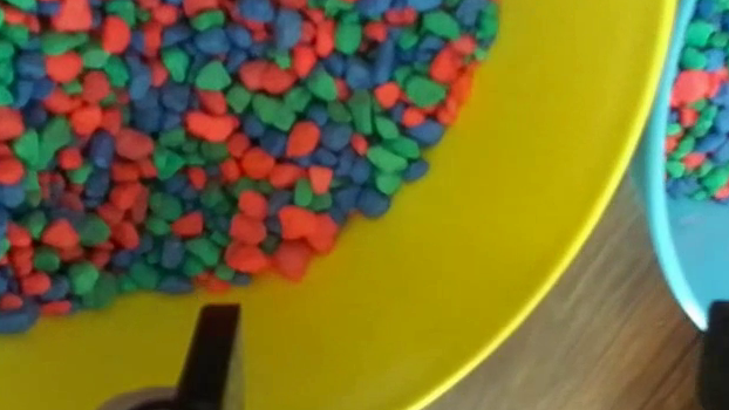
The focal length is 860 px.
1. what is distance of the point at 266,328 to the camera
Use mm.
192 mm.
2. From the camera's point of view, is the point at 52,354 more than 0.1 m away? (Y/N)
Y.
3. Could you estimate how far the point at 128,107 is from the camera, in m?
Close to 0.183 m.
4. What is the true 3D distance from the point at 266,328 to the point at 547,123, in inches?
Just about 3.0 in.
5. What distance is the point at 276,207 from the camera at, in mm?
It's 192 mm away.
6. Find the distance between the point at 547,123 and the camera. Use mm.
Somewhere near 176 mm.
